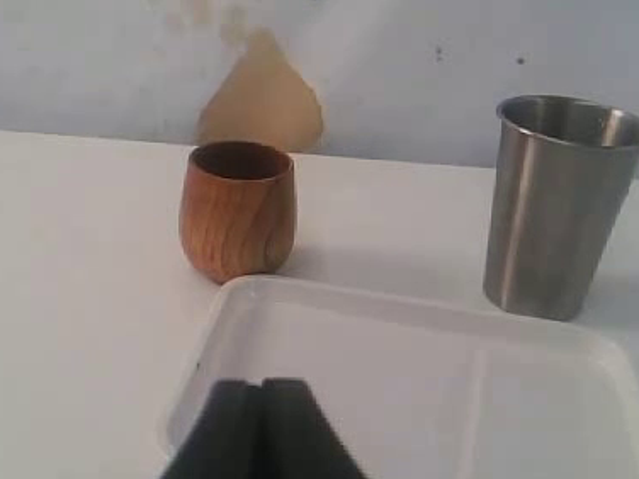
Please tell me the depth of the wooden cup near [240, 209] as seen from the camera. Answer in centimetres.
That's 48.6 cm.
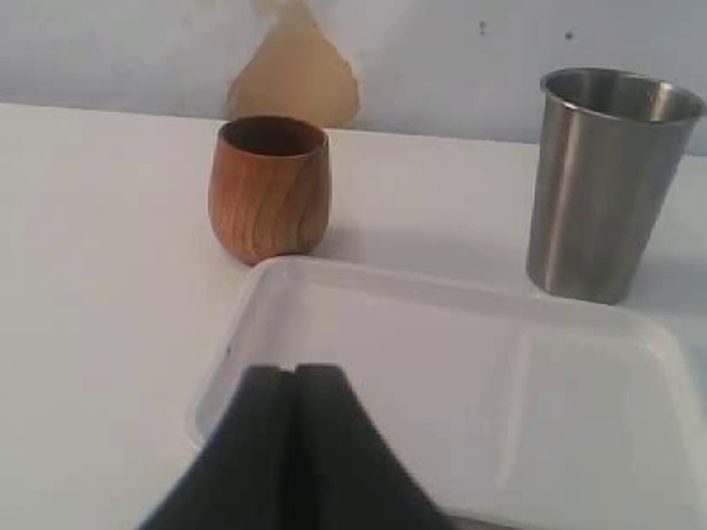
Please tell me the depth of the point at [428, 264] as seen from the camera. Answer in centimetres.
That's 55.3 cm.
